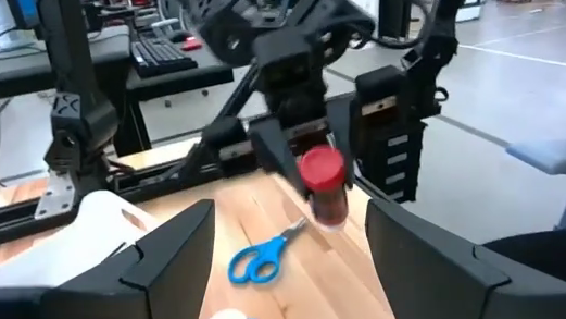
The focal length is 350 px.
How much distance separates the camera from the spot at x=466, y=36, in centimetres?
461.5 centimetres

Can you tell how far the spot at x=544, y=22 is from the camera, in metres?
4.887 metres

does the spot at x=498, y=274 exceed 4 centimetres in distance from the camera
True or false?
True

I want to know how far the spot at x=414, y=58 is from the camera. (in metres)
0.646 metres

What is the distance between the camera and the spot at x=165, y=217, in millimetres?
497 millimetres

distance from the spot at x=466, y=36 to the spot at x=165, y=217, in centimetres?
510.6 centimetres

